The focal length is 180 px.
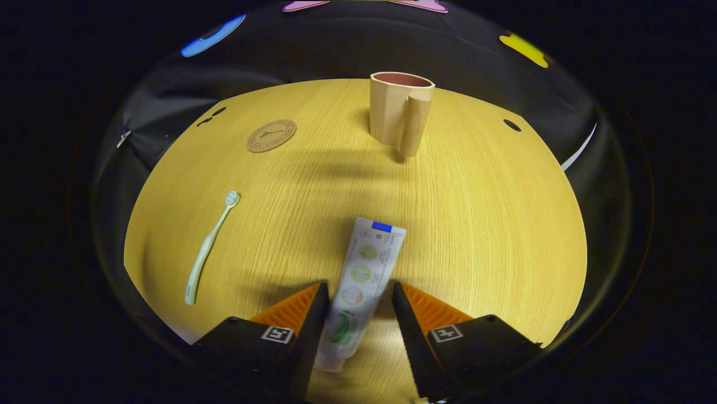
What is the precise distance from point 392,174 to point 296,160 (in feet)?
0.427

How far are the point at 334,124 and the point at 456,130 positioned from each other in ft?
0.718

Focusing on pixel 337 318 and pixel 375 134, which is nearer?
pixel 337 318

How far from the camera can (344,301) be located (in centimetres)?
12.5

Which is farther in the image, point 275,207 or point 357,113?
point 357,113

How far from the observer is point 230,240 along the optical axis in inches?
6.63

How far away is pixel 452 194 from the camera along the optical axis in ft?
0.639

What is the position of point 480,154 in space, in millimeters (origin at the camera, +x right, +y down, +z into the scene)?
(199, -98, 236)

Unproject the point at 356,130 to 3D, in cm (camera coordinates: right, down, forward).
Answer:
(-0.4, -13.4, 25.6)

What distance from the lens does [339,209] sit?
0.188 metres

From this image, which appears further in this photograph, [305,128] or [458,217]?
[305,128]

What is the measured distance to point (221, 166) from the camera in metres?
0.227

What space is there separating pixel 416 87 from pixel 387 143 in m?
0.102

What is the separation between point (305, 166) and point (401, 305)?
0.205 meters

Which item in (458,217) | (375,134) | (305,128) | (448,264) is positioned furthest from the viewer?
(305,128)

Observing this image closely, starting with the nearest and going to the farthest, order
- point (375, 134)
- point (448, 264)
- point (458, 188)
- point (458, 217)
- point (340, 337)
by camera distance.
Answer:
point (340, 337)
point (448, 264)
point (458, 217)
point (458, 188)
point (375, 134)

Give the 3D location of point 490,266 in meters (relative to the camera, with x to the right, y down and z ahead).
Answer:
(0.145, 0.075, 0.150)

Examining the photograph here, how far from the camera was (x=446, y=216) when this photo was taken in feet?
0.593

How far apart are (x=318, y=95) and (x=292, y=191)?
307 millimetres

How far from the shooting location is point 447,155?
231 mm

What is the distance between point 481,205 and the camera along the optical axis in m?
0.188

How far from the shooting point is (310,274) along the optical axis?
155 millimetres

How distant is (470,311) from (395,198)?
16.4 centimetres
